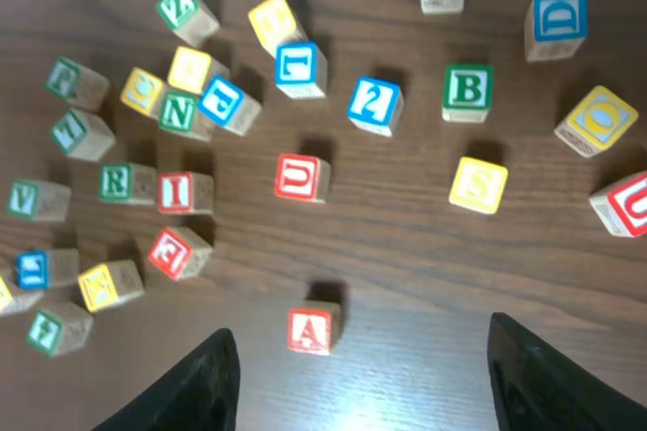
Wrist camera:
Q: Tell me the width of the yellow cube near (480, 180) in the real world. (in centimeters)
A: approx. 3.0 cm
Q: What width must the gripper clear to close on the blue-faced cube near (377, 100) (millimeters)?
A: approx. 34 mm
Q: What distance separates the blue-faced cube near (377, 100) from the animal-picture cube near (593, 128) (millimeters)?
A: approx. 134 mm
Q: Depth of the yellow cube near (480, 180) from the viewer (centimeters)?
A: approx. 25.5 cm
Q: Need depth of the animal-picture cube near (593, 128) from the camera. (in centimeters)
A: approx. 24.1 cm
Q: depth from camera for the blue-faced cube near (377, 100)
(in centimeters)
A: approx. 27.2 cm
